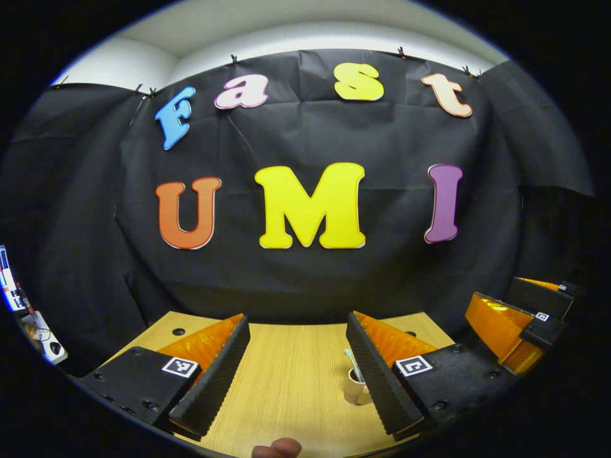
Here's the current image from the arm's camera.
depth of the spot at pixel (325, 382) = 32.0cm
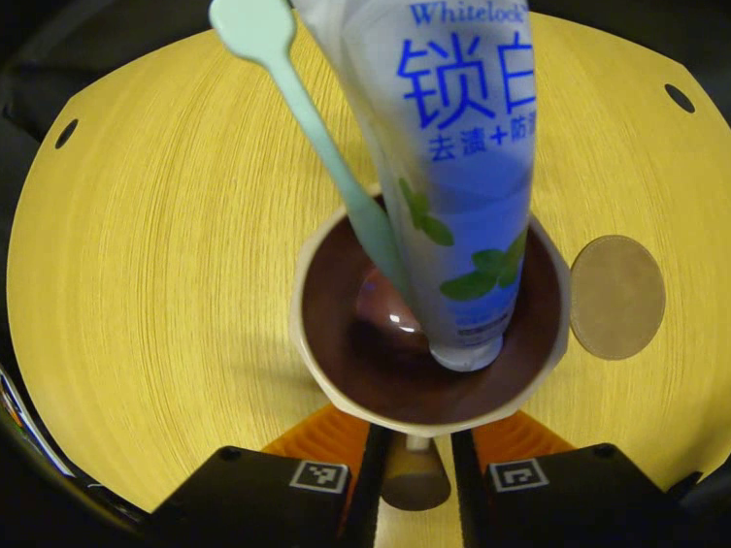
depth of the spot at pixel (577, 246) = 21.0cm
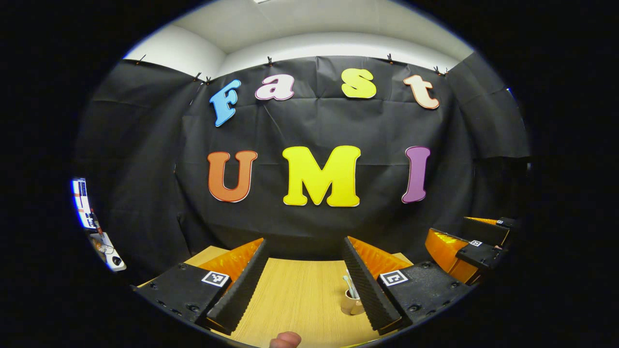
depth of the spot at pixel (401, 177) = 39.6cm
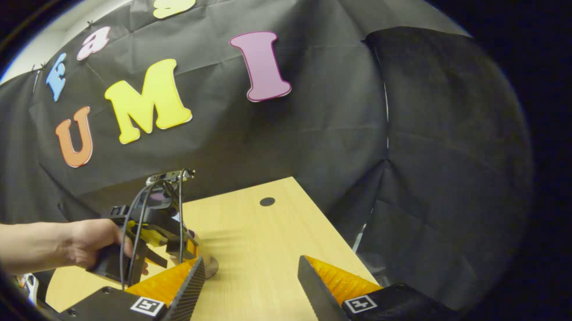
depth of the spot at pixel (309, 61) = 55.6cm
